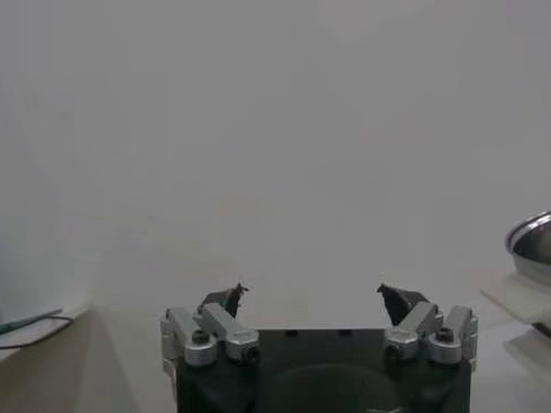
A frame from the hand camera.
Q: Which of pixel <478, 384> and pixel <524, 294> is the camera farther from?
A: Pixel <478, 384>.
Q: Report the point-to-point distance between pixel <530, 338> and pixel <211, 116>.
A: 21.2 inches.
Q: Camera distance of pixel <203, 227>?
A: 26.1 inches.
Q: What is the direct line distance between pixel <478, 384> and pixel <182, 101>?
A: 25.1 inches.
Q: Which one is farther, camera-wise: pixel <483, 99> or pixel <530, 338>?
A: Pixel <483, 99>.
